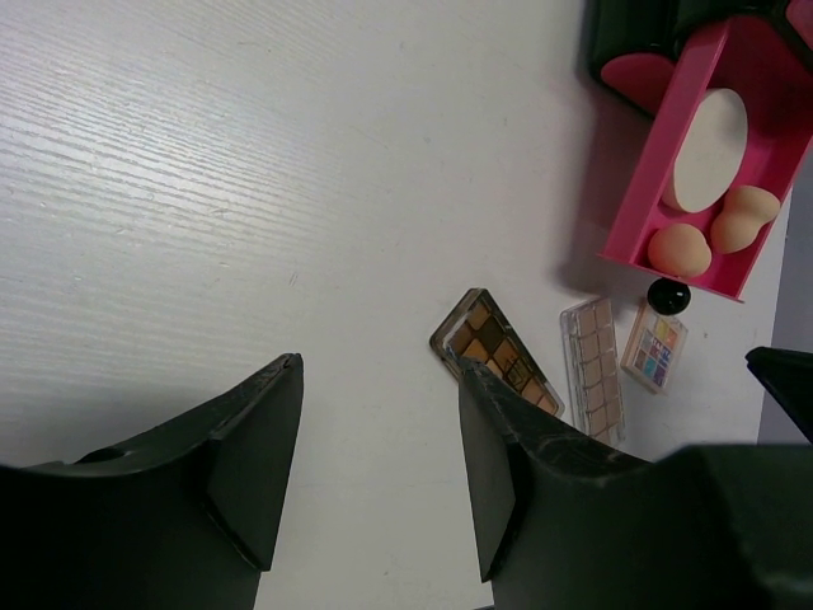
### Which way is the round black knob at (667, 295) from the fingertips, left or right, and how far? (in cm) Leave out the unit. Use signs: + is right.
+21.3

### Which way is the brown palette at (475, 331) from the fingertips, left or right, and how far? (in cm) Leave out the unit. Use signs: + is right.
+5.7

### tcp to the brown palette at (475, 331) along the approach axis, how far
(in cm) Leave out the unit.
11.7

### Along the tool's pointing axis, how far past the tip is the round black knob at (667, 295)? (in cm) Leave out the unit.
17.1

